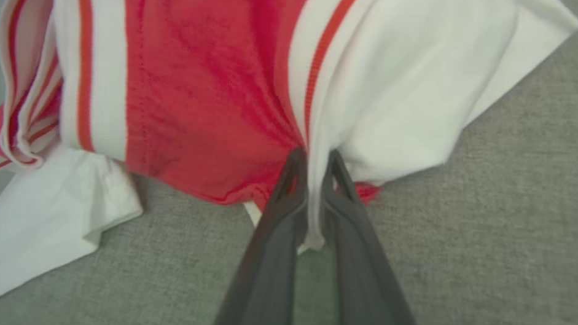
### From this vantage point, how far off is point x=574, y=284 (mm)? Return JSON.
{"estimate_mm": 76}

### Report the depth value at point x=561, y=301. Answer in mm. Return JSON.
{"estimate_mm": 76}

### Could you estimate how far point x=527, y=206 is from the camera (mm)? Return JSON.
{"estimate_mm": 87}

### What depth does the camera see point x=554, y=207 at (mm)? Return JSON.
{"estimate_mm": 84}

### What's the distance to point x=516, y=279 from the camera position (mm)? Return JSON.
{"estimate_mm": 80}

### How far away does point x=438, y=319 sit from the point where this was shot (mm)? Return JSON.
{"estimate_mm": 82}

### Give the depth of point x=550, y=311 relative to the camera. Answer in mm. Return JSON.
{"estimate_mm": 76}

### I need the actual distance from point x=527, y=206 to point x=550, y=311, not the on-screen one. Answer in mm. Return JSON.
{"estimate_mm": 29}

